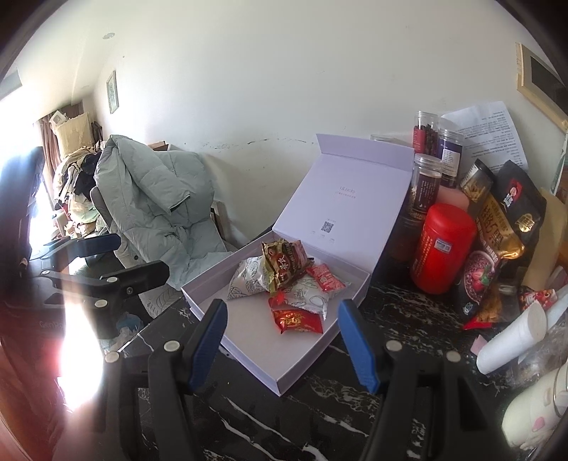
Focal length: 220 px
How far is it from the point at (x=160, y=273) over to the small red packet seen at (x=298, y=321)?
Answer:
about 220 mm
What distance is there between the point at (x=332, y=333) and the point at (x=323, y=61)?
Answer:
about 625 mm
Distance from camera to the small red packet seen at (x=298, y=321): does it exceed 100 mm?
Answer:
yes
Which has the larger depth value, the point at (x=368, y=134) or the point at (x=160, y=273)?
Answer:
the point at (x=368, y=134)
